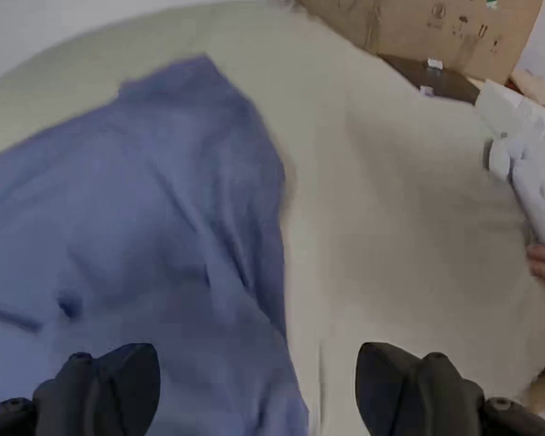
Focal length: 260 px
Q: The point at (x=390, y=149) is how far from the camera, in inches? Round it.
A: 12 in
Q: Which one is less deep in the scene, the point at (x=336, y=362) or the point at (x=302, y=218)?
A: The point at (x=336, y=362)
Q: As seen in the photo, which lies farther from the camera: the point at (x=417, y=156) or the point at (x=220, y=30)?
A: The point at (x=220, y=30)
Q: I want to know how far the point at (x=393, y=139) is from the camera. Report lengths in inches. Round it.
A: 12 in
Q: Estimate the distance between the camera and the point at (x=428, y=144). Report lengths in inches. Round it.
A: 13 in
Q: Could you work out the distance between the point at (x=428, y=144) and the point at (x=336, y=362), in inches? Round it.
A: 12 in
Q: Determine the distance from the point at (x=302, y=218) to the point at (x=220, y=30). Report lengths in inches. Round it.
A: 22 in
